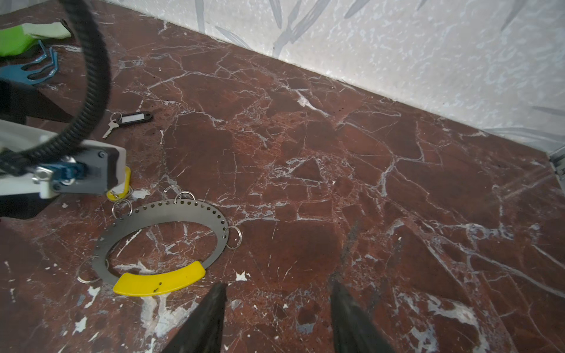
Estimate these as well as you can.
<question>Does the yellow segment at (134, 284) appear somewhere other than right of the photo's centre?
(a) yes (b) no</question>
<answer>(a)</answer>
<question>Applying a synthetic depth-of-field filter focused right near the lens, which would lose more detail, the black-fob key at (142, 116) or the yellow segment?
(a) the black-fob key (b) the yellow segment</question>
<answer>(a)</answer>
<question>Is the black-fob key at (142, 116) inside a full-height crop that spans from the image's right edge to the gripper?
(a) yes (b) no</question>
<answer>(b)</answer>
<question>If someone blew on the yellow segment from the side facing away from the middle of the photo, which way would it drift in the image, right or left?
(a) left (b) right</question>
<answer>(b)</answer>
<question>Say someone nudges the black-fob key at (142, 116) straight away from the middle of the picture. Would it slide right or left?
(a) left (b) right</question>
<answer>(a)</answer>
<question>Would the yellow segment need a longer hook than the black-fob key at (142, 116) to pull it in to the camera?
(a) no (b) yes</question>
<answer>(a)</answer>
